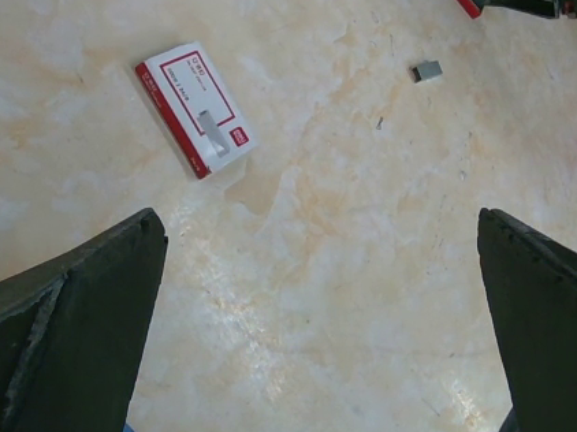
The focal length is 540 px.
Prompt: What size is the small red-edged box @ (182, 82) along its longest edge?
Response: 6.8cm

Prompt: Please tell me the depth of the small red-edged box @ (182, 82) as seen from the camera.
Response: 28.6cm

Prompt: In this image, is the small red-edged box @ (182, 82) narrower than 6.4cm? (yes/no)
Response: yes

